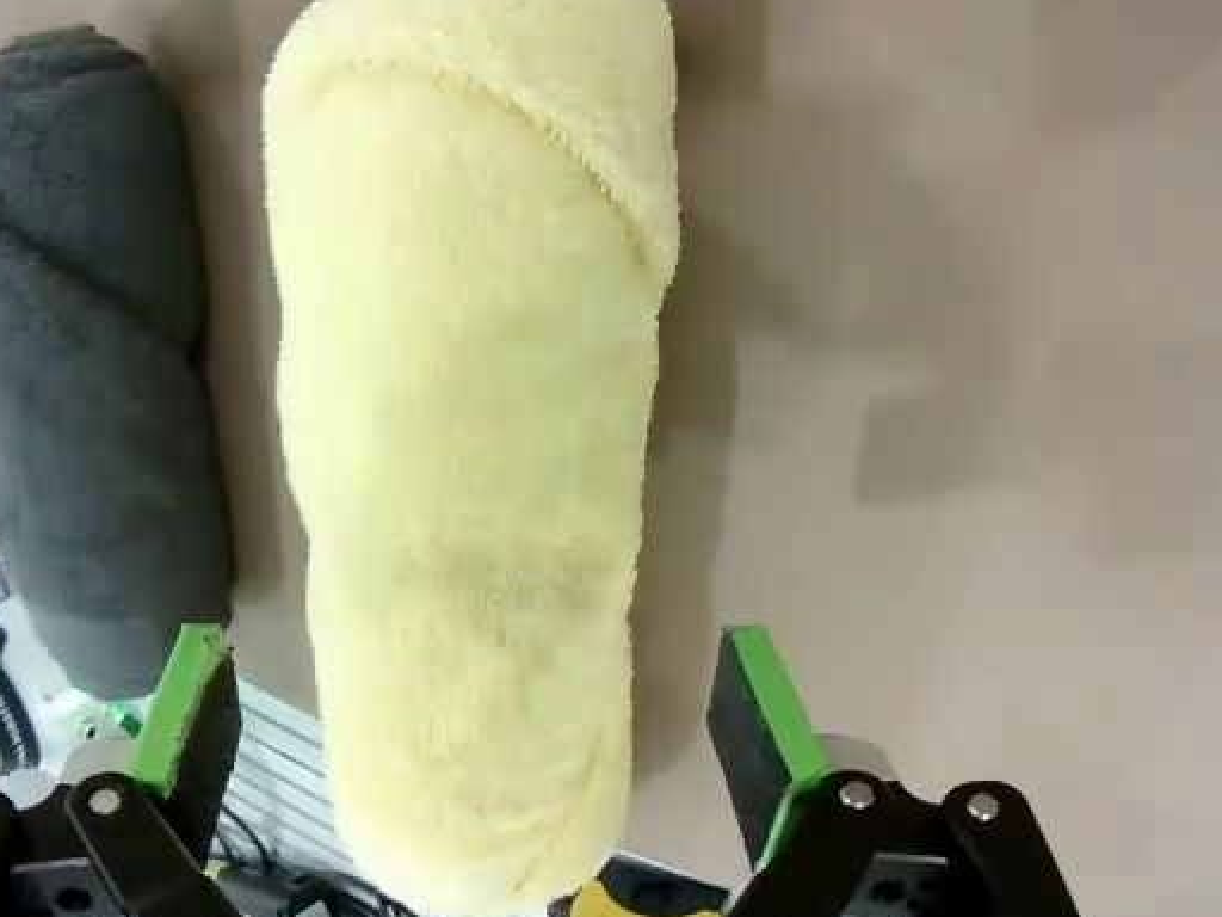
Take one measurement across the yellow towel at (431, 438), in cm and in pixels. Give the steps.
Actual span ≈ 6.9 cm
Endpoints: (283, 441), (648, 435)
Span in the image = √((648 − 283)² + (441 − 435)²) = 365 px
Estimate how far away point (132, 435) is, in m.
0.23
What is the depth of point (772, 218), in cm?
17.1
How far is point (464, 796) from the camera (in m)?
0.17
